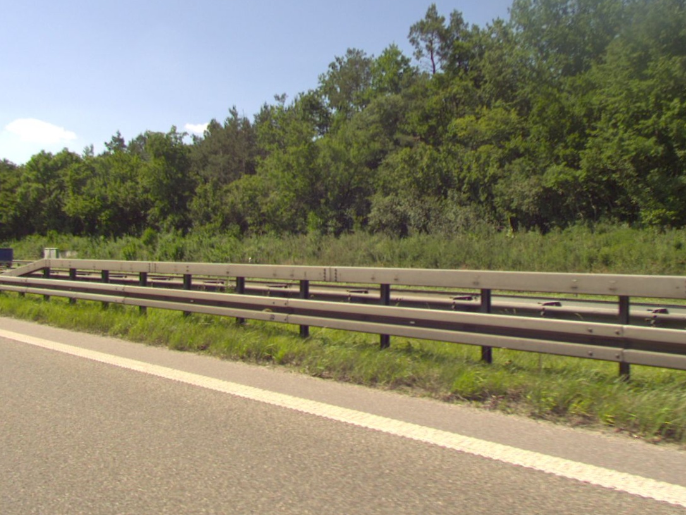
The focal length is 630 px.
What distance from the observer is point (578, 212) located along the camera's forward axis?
33767 millimetres

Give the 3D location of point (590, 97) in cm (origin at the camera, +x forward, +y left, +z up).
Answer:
(3333, -1303, 822)

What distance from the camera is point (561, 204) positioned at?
34.5 metres

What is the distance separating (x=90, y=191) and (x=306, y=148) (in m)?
28.0

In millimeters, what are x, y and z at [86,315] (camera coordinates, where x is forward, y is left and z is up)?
(10713, 4386, -965)

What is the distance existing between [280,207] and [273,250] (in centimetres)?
484

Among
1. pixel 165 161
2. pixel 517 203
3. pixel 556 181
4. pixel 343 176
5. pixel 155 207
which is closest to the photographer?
pixel 556 181

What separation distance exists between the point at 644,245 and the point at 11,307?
24706 mm

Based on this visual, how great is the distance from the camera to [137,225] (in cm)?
6722

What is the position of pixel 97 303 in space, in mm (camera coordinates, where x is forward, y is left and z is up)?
(12444, 4884, -889)

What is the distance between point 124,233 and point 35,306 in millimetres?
53987

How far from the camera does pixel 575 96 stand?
35051 mm

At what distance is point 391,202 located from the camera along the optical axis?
3878 cm

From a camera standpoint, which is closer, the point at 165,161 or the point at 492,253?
the point at 492,253

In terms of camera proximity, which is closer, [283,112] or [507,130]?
[507,130]

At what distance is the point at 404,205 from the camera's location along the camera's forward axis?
140ft

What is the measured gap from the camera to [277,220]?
48.4 meters

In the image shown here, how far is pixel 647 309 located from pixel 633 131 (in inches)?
1089

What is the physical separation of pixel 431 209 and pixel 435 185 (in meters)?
1.46

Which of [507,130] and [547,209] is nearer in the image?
[547,209]

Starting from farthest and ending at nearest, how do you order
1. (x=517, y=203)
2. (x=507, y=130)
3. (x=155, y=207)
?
(x=155, y=207) > (x=507, y=130) > (x=517, y=203)

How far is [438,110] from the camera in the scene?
140ft

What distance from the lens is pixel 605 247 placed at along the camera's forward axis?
29141 millimetres
